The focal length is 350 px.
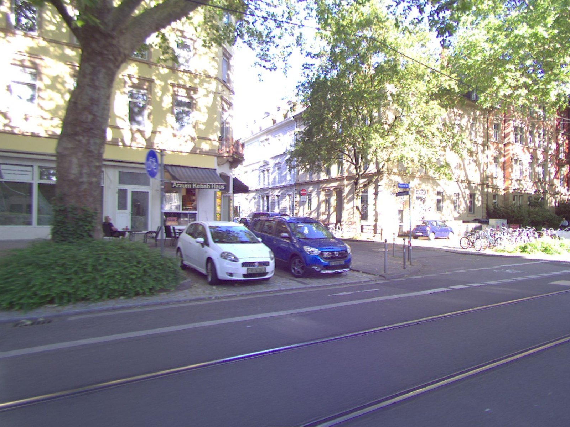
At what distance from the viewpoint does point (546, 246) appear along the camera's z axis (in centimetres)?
1687

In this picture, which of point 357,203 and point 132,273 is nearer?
point 132,273

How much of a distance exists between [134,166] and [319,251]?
1333 centimetres

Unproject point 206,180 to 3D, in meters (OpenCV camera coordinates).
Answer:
(-4.11, -1.67, 18.68)

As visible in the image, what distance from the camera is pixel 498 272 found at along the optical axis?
10193mm

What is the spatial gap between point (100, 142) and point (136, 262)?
112 inches

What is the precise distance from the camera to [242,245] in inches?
346

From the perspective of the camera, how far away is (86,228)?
330 inches

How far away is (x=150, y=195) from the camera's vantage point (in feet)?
63.4

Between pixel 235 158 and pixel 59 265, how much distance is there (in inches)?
648

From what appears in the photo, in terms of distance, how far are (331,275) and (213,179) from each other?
10826 millimetres

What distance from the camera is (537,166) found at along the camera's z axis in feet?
128

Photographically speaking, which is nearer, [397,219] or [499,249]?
[499,249]

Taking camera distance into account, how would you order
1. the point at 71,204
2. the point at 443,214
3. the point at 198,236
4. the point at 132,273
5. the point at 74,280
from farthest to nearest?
the point at 443,214
the point at 198,236
the point at 71,204
the point at 132,273
the point at 74,280

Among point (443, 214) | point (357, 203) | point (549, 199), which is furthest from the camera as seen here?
point (549, 199)

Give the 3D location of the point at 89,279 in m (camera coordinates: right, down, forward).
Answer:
(-3.81, 1.24, 7.05)

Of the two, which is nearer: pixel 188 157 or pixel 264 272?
pixel 264 272

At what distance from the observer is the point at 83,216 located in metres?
8.28

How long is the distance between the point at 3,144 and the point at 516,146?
1684 inches

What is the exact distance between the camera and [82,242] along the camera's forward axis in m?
8.02

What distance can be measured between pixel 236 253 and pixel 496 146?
1441 inches

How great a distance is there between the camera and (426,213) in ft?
99.6

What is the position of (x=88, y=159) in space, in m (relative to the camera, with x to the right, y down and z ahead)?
(-4.41, -1.16, 8.12)
